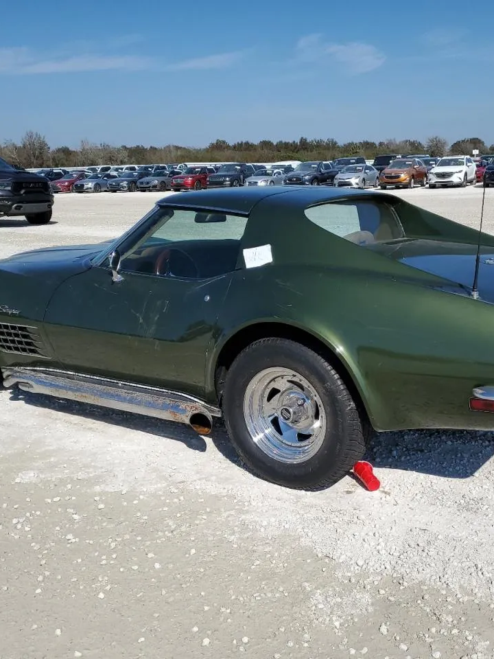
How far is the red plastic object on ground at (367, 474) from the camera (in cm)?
340.8
